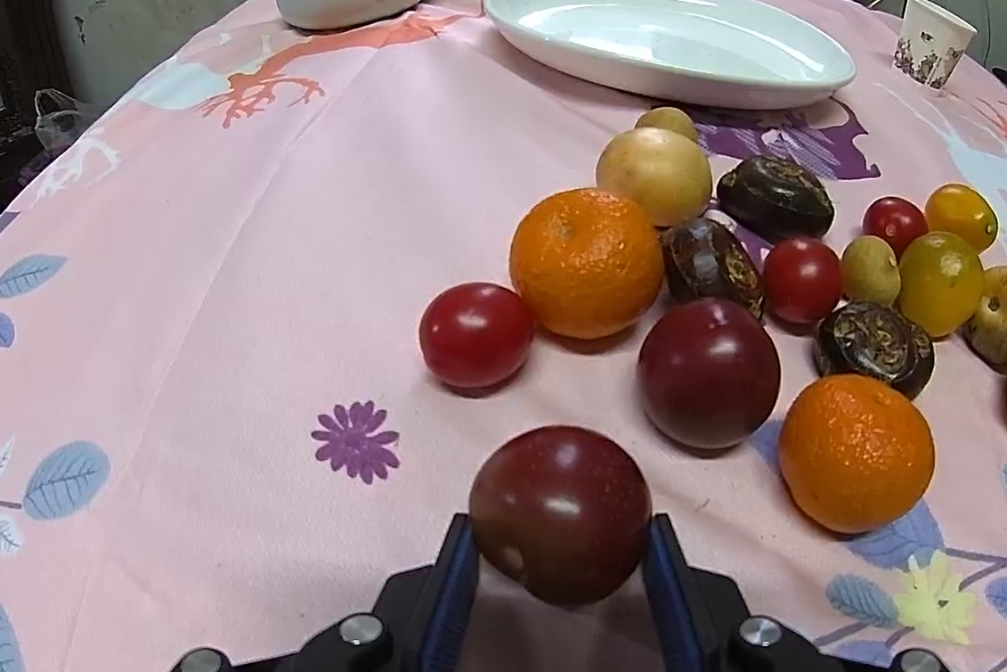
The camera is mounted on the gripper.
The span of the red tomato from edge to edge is 3.2 cm.
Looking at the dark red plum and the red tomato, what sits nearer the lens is the dark red plum.
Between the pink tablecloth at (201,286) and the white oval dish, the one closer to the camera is the pink tablecloth.
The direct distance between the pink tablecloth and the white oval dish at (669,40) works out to 34.1 cm.
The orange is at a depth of 12.0 cm.
